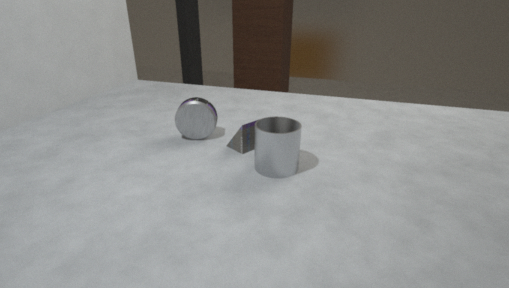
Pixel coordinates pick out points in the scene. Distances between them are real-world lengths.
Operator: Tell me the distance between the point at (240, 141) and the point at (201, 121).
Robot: 10.0 centimetres
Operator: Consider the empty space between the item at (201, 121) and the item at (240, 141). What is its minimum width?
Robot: 4.4 centimetres
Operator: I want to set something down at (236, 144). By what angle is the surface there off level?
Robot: 90 deg
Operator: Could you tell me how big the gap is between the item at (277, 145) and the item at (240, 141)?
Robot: 1.1 centimetres
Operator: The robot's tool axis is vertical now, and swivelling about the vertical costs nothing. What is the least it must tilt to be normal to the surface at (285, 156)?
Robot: 90 deg
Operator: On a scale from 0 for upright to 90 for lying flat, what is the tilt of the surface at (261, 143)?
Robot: 0 deg
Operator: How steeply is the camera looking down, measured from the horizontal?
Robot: 25 deg
